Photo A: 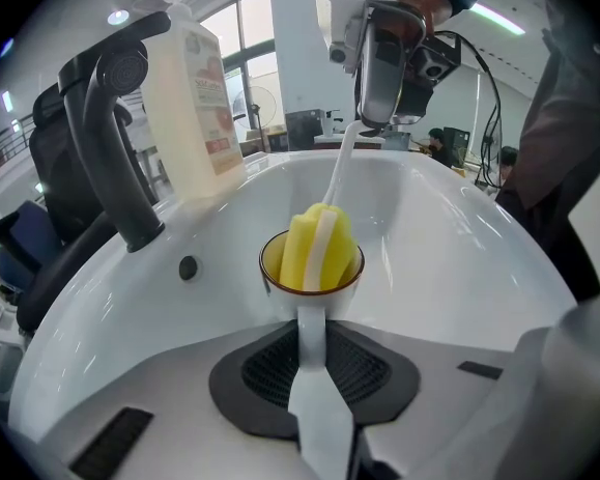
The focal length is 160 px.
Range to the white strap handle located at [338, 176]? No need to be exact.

112 millimetres

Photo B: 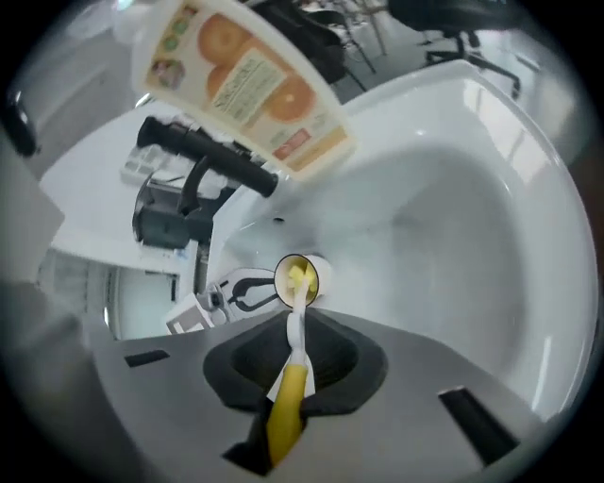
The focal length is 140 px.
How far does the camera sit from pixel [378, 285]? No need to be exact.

192 millimetres

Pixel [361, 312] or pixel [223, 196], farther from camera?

Pixel [223, 196]

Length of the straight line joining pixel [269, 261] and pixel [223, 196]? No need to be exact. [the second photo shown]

1429 millimetres

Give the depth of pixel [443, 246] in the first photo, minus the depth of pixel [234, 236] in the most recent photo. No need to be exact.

-220 millimetres

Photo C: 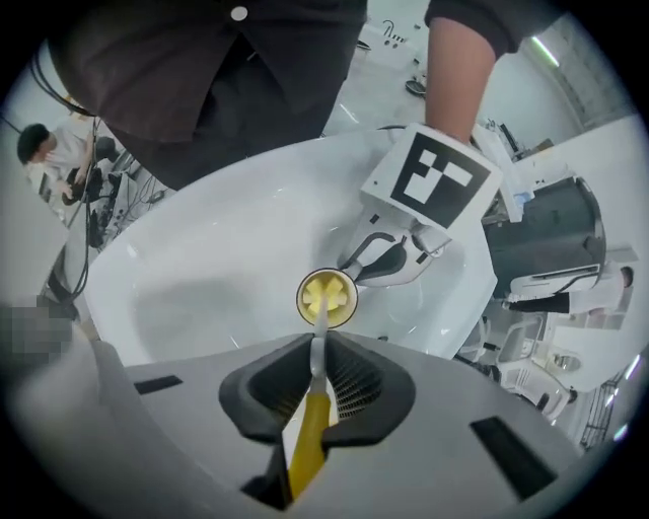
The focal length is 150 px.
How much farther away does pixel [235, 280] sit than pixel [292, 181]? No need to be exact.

54 millimetres

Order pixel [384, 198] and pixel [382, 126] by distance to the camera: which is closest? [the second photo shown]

Pixel [382, 126]

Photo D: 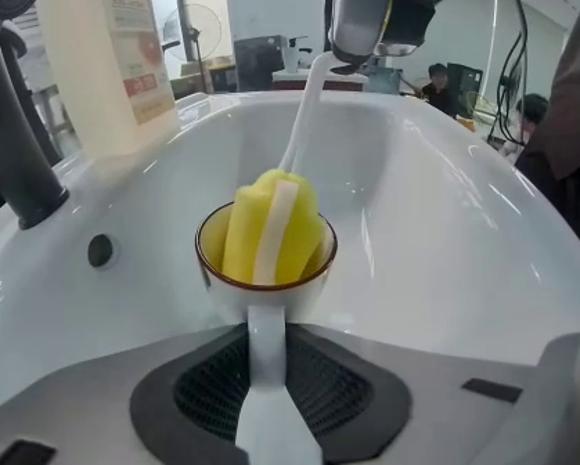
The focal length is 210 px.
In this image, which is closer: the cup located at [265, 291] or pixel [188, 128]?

The cup located at [265, 291]

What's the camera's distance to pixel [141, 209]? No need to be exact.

133 millimetres

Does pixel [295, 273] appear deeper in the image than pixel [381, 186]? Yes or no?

No

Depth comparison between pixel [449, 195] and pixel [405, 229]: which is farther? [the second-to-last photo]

Pixel [405, 229]

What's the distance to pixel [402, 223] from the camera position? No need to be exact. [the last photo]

194 millimetres

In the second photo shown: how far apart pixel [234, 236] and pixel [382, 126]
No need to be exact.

356 millimetres

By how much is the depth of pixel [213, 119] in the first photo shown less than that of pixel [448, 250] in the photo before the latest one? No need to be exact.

119 millimetres

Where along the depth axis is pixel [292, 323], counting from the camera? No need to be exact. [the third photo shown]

247 millimetres

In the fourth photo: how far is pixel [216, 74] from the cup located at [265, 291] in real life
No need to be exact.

3637 millimetres

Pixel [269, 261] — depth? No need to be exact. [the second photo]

365 millimetres

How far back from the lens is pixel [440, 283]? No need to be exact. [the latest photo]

129 millimetres

